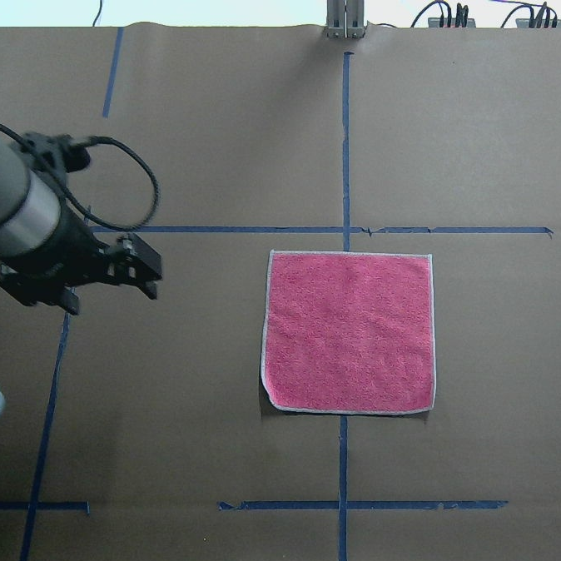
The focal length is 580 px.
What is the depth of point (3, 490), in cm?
75.8
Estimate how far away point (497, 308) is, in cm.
85.3
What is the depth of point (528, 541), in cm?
74.0
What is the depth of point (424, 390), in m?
0.81
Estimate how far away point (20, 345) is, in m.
0.83
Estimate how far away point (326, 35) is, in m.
1.02
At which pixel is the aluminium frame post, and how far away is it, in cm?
(345, 17), 98.9 cm
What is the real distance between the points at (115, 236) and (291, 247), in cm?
27.1
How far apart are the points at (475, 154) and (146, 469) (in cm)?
68.1
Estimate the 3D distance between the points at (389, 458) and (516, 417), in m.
0.18
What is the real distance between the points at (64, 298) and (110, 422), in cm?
22.3
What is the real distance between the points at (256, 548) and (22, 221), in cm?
48.4
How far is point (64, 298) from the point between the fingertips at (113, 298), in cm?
5.0
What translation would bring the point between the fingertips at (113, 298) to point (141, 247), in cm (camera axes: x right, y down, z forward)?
5.9, -5.2, -7.2
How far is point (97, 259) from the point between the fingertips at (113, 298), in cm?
10.9
